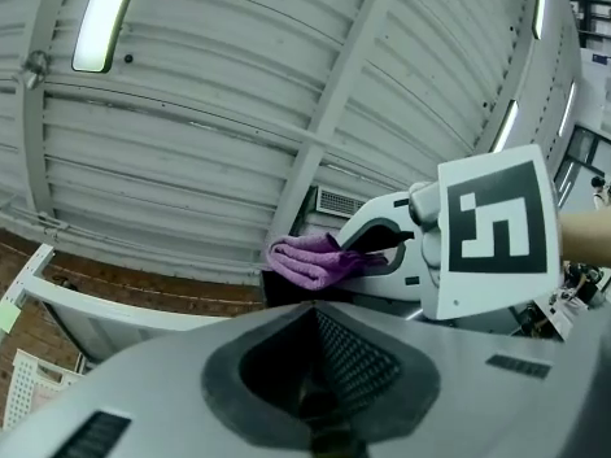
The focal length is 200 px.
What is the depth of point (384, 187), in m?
1.740
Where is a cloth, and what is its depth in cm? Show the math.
Position in the image: (306, 260)
Edges: (323, 233), (329, 287)
Span in the image = √((329 − 323)² + (287 − 233)²) = 54 px
True span ≈ 4.7 cm
Distance = focal length × true span ÷ span in the image = 200 × 4.7 ÷ 54 = 17.4 cm
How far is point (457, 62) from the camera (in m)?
1.271
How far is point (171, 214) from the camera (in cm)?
130.1
